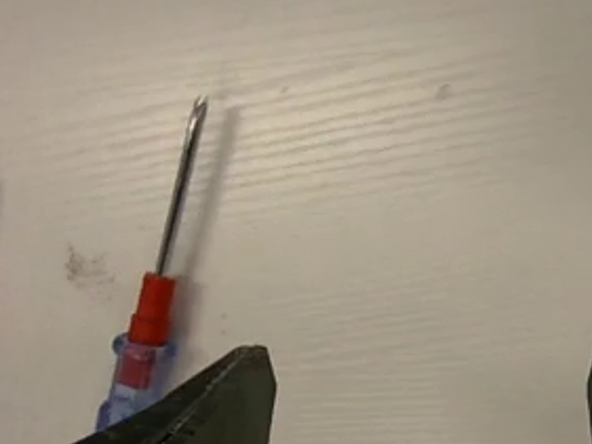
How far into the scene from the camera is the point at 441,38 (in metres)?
0.26

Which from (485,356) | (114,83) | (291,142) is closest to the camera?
(485,356)

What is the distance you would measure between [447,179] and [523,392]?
0.235 ft

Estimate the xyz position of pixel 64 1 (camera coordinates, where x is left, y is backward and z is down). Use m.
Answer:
(0.079, -0.307, -0.077)

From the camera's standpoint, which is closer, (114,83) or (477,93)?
(477,93)

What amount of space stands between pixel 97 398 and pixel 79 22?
5.18 inches

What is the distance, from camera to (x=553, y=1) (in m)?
0.25

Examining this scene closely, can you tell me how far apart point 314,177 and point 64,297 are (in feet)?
0.33

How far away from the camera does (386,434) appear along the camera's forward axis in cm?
26.8

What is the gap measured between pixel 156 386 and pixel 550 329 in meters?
0.13

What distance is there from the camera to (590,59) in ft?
0.81

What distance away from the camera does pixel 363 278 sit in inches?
10.67

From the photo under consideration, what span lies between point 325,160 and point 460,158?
0.04 m

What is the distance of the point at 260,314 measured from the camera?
283 mm

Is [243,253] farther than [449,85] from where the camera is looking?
Yes

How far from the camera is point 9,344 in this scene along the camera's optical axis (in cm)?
31.4

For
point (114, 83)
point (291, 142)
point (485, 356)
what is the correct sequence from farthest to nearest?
point (114, 83) → point (291, 142) → point (485, 356)

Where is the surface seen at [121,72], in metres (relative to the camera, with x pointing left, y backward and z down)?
(0.059, -0.299, -0.051)

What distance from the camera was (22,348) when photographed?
312 millimetres

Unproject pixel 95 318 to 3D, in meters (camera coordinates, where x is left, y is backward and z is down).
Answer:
(0.069, -0.302, 0.034)

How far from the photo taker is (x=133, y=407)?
0.28m

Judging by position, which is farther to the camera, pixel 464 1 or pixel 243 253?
pixel 243 253

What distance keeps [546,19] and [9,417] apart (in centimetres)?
23.2
